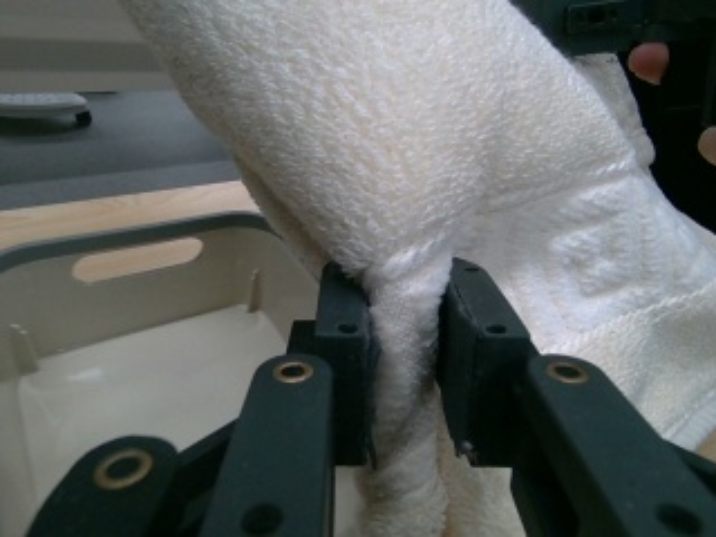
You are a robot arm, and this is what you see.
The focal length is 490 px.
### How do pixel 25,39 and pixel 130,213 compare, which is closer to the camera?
Pixel 130,213

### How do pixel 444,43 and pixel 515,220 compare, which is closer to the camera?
Pixel 444,43

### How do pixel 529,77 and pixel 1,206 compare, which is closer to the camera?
Pixel 529,77

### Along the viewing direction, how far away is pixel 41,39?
About 112.5cm

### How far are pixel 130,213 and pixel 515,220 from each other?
About 43.5cm

